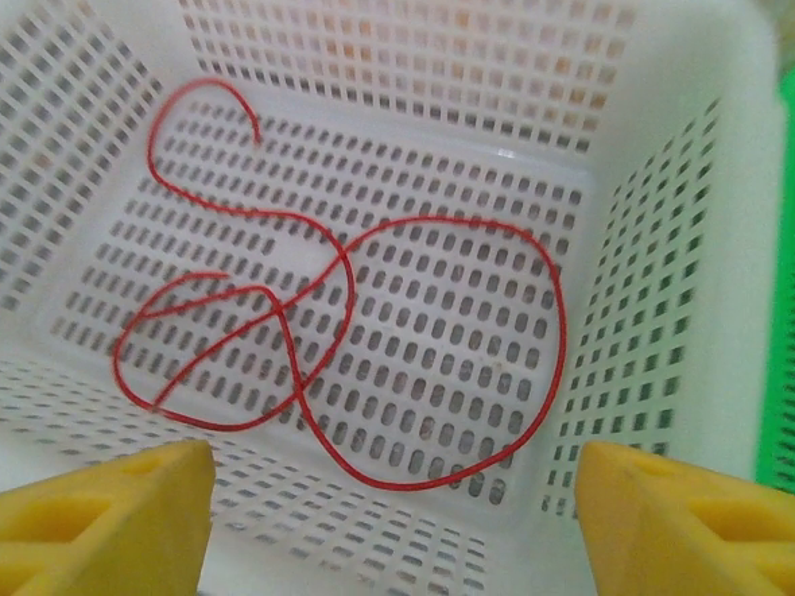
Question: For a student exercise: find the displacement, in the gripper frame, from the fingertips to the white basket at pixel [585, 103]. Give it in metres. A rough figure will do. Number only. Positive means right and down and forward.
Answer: [0.10, -0.03, 0.21]

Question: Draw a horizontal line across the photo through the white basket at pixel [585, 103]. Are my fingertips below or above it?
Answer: below

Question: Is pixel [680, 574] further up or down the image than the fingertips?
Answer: down

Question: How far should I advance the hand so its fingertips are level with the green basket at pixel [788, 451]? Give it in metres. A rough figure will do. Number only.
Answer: 0.10

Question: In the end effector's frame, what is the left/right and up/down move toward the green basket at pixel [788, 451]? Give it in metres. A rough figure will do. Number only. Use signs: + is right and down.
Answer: [0.17, 0.10]

